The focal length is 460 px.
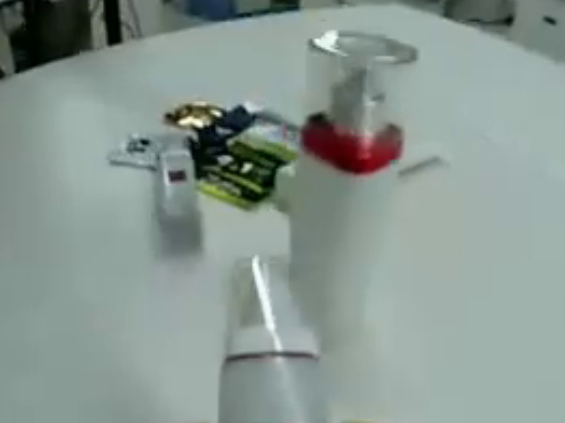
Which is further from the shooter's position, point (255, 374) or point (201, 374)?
point (201, 374)

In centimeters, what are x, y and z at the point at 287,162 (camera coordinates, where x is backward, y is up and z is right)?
(-40.6, 4.4, 0.5)

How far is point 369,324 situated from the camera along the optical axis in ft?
0.878

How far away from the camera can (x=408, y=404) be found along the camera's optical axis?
223 mm

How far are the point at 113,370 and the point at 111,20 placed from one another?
0.855 meters

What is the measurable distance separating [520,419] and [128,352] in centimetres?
22.9

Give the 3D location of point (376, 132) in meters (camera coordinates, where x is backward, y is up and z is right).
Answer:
(-0.180, 0.032, 0.038)

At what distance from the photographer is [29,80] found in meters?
0.566

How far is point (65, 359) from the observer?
0.231m

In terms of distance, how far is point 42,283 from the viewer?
0.900 ft

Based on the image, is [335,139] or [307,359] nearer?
[307,359]

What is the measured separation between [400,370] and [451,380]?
0.032 meters

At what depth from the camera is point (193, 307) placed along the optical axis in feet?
0.887

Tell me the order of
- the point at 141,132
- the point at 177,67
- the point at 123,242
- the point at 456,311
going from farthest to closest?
the point at 177,67 > the point at 141,132 > the point at 123,242 > the point at 456,311

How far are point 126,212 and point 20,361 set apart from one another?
0.489 ft

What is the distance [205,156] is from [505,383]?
0.307m

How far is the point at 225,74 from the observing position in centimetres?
58.3

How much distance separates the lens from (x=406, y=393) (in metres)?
0.229

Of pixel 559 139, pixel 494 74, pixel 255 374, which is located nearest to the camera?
pixel 255 374

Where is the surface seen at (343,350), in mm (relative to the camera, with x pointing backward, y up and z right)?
(-252, -80, 36)

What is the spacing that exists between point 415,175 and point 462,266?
0.398 ft

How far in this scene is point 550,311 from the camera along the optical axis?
27.9 cm

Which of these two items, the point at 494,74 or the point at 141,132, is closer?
the point at 141,132
